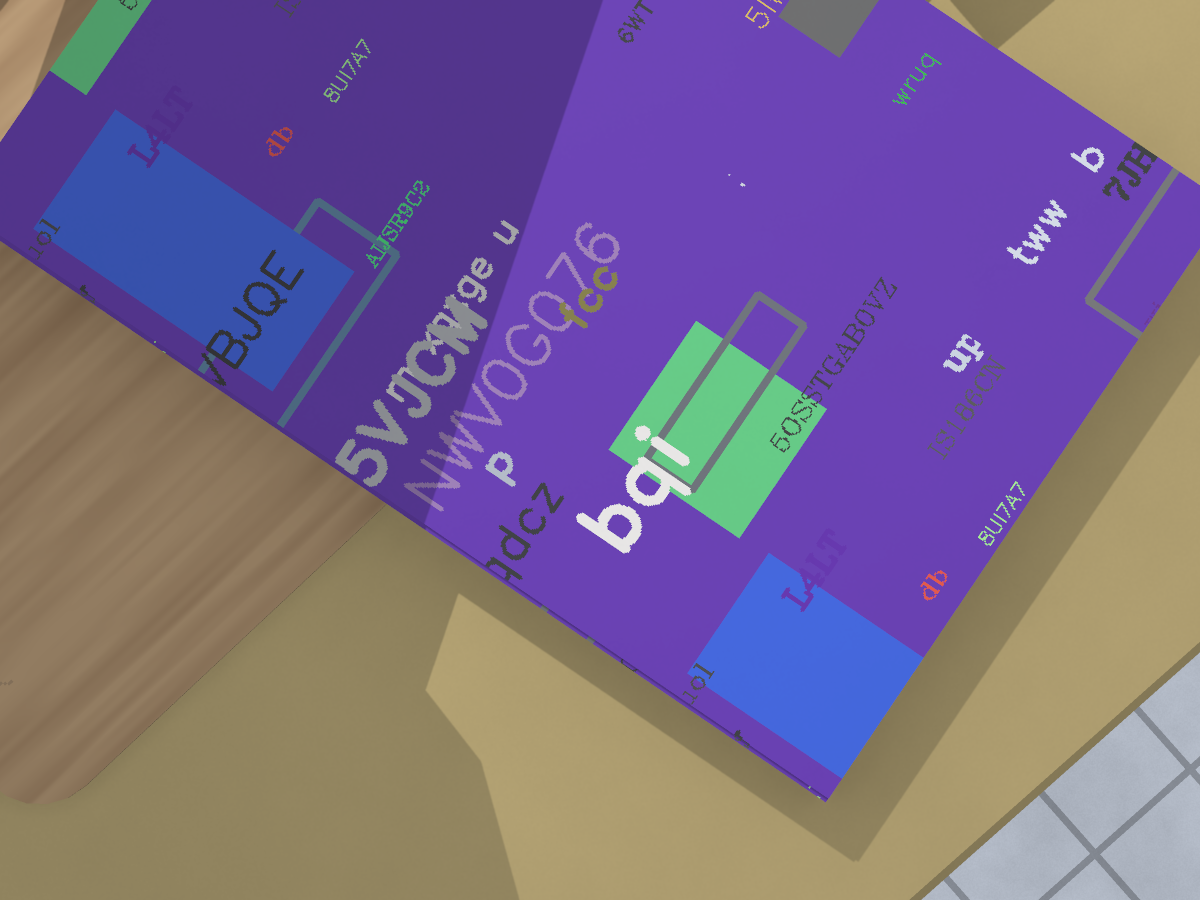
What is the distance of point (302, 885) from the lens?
32.24 inches

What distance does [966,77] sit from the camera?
808 mm

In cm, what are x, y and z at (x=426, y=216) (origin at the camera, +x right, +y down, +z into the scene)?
(-3.8, -5.1, 80.6)

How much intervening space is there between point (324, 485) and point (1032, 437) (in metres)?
0.156

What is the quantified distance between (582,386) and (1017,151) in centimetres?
10.7

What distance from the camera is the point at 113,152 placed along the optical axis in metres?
0.807

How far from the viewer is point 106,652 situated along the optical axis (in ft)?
2.690

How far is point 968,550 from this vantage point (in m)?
0.803

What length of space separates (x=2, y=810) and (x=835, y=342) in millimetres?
210

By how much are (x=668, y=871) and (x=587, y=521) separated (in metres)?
0.081

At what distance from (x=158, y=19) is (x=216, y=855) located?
0.184m

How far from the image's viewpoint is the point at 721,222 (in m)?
0.806

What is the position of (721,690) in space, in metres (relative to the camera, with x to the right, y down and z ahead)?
(0.026, 0.052, 0.802)

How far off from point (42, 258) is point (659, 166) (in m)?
0.135

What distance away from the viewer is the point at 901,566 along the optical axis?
803 mm

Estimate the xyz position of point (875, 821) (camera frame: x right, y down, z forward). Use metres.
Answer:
(0.061, 0.082, 0.820)

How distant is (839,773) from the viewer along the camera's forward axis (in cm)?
80.1

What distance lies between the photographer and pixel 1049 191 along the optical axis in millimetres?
807
